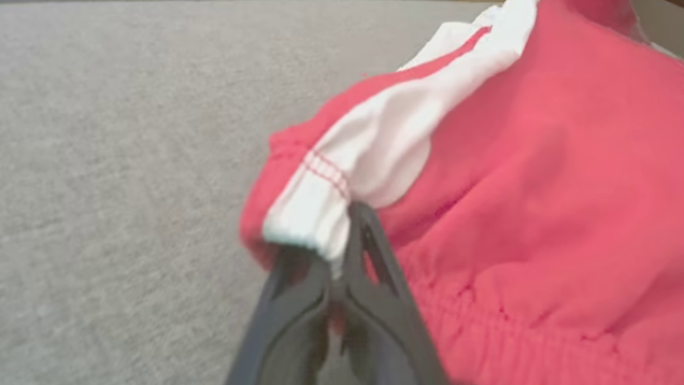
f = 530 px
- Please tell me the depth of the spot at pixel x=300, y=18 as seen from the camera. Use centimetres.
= 26.8
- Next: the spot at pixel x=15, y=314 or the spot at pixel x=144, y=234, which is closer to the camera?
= spot at pixel x=15, y=314
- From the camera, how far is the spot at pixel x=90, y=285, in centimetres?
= 11.3
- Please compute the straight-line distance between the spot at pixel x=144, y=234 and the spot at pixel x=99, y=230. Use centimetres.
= 1.0
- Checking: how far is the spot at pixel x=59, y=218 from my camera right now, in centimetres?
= 12.3
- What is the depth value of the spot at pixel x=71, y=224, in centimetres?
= 12.3
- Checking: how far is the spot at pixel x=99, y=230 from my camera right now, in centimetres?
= 12.4
